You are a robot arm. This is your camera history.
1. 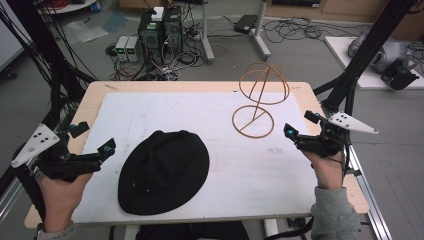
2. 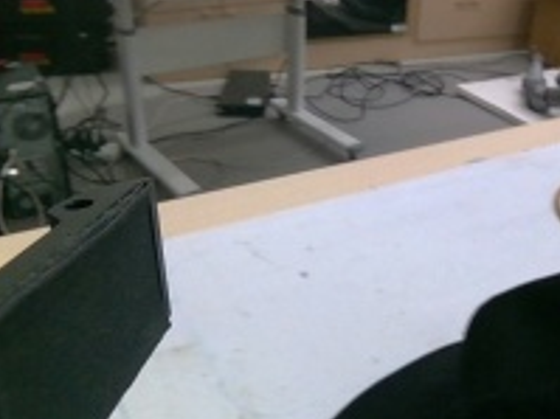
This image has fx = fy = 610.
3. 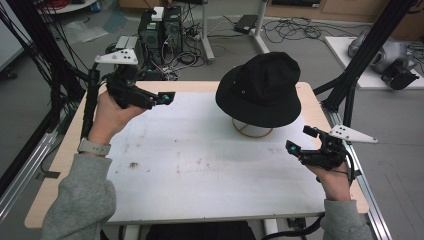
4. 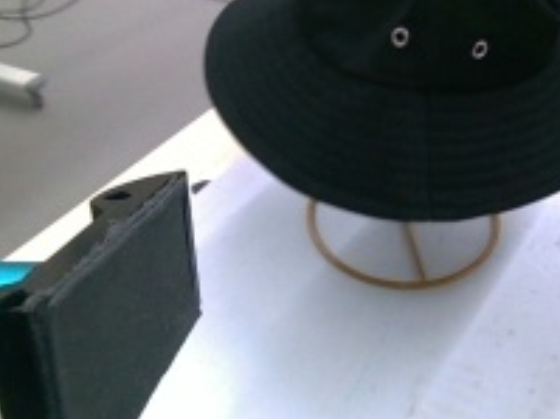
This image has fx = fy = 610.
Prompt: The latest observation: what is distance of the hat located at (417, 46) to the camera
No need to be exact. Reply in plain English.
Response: It's 0.3 meters away.

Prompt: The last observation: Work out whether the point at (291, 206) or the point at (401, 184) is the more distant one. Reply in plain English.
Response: The point at (291, 206) is the farther one.

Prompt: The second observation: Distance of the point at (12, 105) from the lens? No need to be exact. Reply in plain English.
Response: 1.7 meters or so.

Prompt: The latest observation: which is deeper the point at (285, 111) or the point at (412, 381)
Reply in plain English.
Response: My answer is the point at (412, 381).

